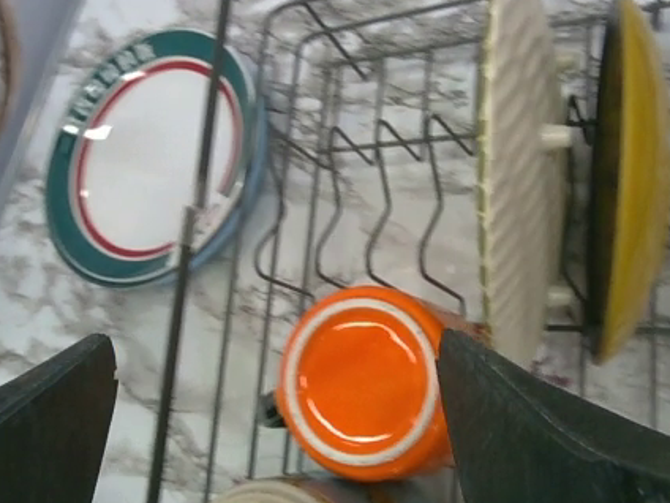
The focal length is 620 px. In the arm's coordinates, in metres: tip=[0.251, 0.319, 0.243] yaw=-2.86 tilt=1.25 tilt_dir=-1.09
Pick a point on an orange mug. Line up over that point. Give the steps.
Orange mug: pixel (356, 396)
Going straight down, the gripper lands at: (505, 412)
Gap right in the picture ≈ -0.035 m
Gap up in the picture ≈ 0.002 m
Picture right, in the arm's axes = (cos(yaw), sin(yaw)) = (cos(-2.86), sin(-2.86)) = (-0.961, -0.278)
Picture up, in the arm's axes = (-sin(yaw), cos(yaw)) = (0.278, -0.961)
Move = gap right * picture right + gap up * picture up = -0.035 * (-0.961, -0.278) + 0.002 * (0.278, -0.961) = (0.034, 0.008) m
New position = tip + move = (0.251, 0.319) + (0.034, 0.008) = (0.285, 0.327) m
Distance to move = sqrt(0.034^2 + 0.008^2) = 0.035 m
Lined up to begin with (within 0.02 m)? 0.035 >= 0.02, so no
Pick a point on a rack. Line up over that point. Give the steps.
Rack: pixel (367, 62)
Going straight down, the gripper lands at: (505, 412)
Gap right in the picture ≈ -0.063 m
Gap up in the picture ≈ 0.239 m
Picture right, in the arm's axes = (cos(yaw), sin(yaw)) = (cos(-2.86), sin(-2.86)) = (-0.961, -0.278)
Picture up, in the arm's axes = (-sin(yaw), cos(yaw)) = (0.278, -0.961)
Move = gap right * picture right + gap up * picture up = -0.063 * (-0.961, -0.278) + 0.239 * (0.278, -0.961) = (0.127, -0.212) m
New position = tip + move = (0.251, 0.319) + (0.127, -0.212) = (0.378, 0.107) m
Distance to move = sqrt(0.127^2 + (-0.212)^2) = 0.247 m
Lined up to begin with (within 0.02 m)? 0.247 >= 0.02, so no
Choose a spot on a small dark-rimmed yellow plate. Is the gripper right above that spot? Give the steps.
Small dark-rimmed yellow plate: pixel (631, 162)
Going straight down, the gripper lands at: (505, 412)
Gap right in the picture ≈ 0.082 m
Gap up in the picture ≈ 0.061 m
Picture right, in the arm's axes = (cos(yaw), sin(yaw)) = (cos(-2.86), sin(-2.86)) = (-0.961, -0.278)
Picture up, in the arm's axes = (-sin(yaw), cos(yaw)) = (0.278, -0.961)
Move = gap right * picture right + gap up * picture up = 0.082 * (-0.961, -0.278) + 0.061 * (0.278, -0.961) = (-0.062, -0.081) m
New position = tip + move = (0.251, 0.319) + (-0.062, -0.081) = (0.189, 0.238) m
Distance to move = sqrt((-0.062)^2 + (-0.081)^2) = 0.102 m
Lined up (within 0.02 m)? 0.102 >= 0.02, so no
